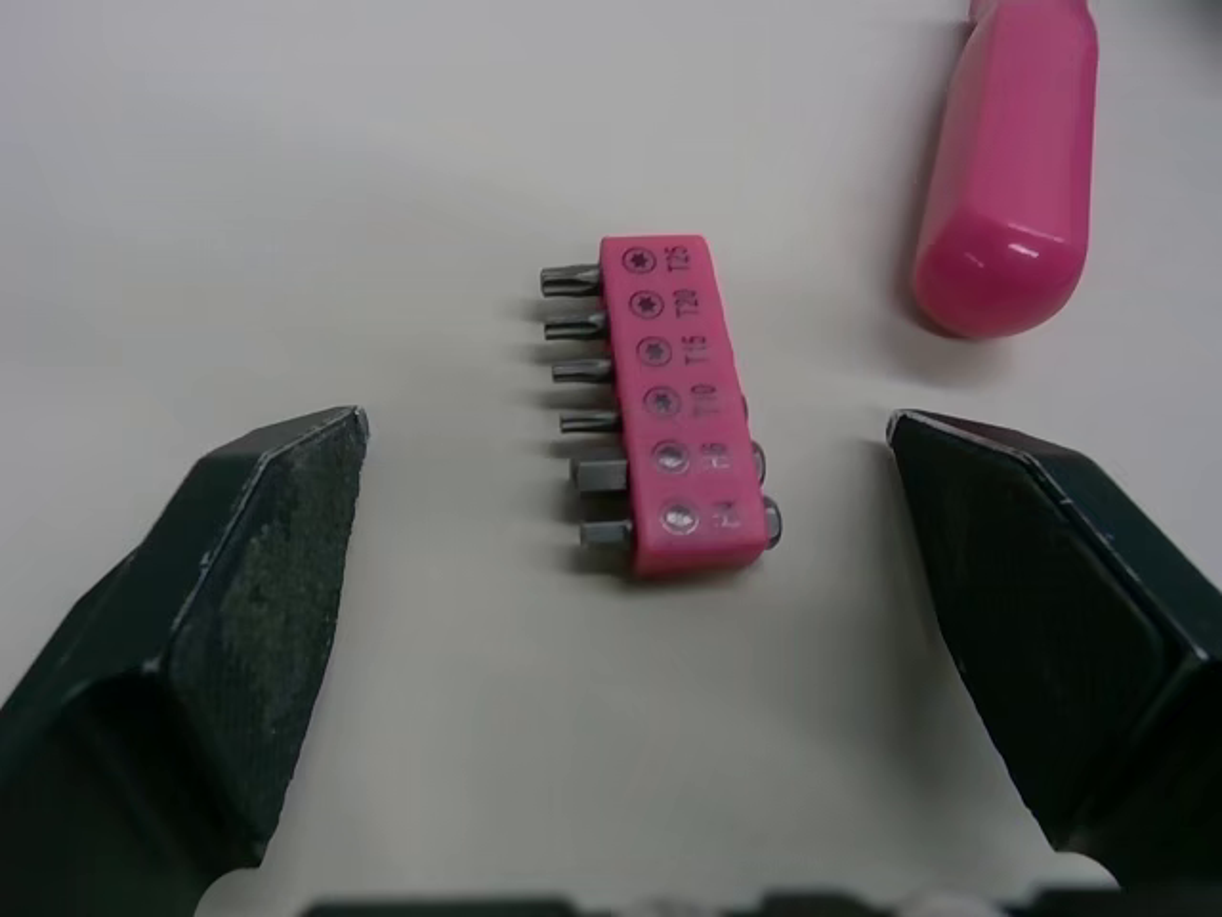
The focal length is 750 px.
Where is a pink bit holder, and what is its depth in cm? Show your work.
Position in the image: (684, 463)
Edge pixels: (562, 423), (739, 390)
Span in pixels = √((739 - 562)² + (423 - 390)²) = 180 px
Real span ≈ 2.2 cm
Depth = focal length · real span / span in pixels = 750 · 2.2 / 180 = 9.2 cm
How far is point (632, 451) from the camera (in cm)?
8.9
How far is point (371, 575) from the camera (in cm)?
9.2
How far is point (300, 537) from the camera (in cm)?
7.5
